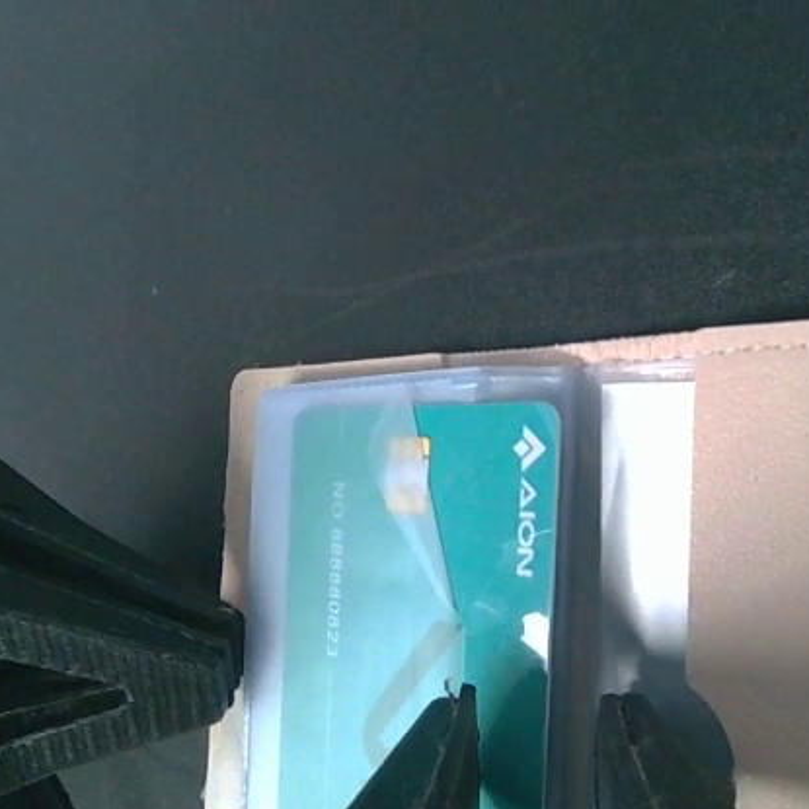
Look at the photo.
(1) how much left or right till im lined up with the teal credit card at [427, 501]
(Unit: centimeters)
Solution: Left by 1.6 cm.
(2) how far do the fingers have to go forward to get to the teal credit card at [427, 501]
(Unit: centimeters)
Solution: About 2.2 cm.
